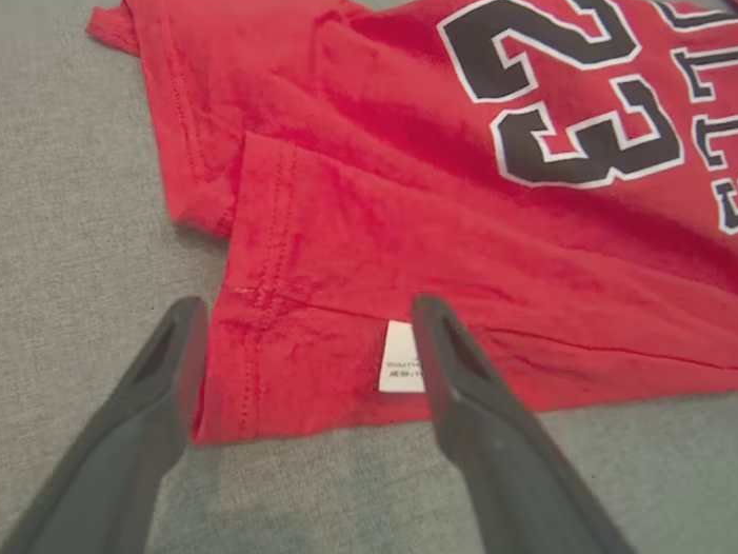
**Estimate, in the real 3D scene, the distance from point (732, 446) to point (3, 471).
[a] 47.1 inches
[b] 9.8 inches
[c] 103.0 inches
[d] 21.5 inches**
[b] 9.8 inches

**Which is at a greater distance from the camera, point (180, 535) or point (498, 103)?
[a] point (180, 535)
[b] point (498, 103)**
[b] point (498, 103)

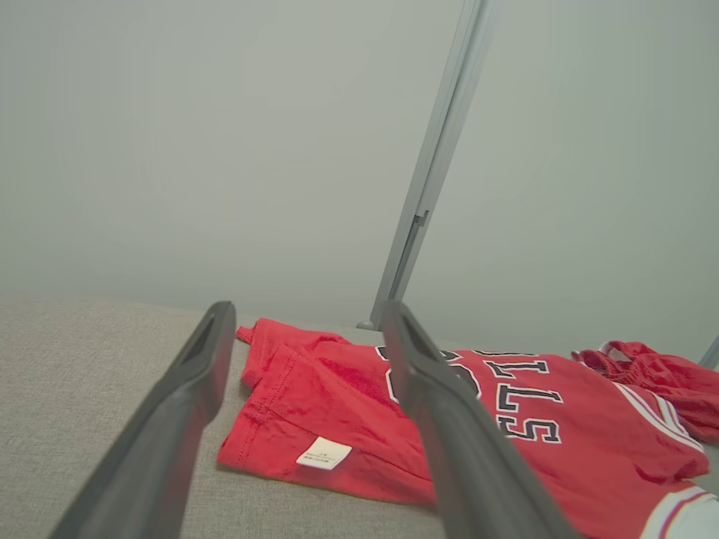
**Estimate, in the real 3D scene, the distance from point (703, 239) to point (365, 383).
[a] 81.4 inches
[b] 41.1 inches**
[b] 41.1 inches

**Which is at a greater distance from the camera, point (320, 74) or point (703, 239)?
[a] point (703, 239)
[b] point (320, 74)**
[a] point (703, 239)

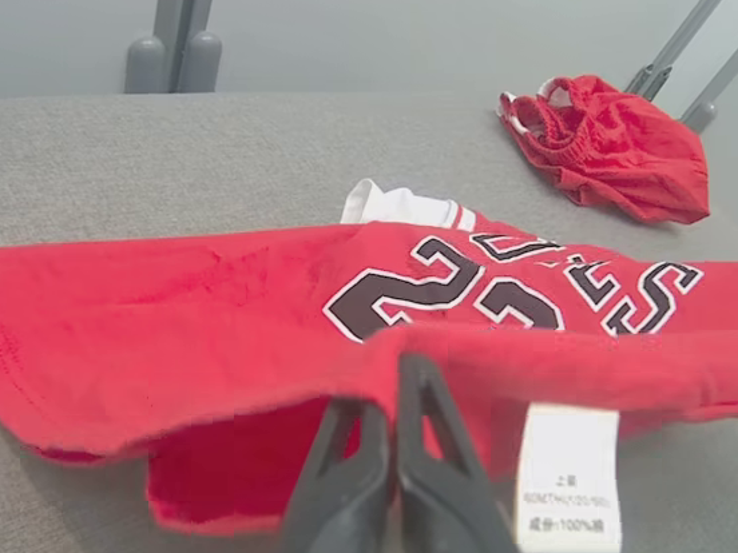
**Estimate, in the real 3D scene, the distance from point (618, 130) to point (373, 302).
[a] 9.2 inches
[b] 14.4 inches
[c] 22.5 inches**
[b] 14.4 inches

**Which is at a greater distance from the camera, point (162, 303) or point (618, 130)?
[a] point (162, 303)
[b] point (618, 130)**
[b] point (618, 130)

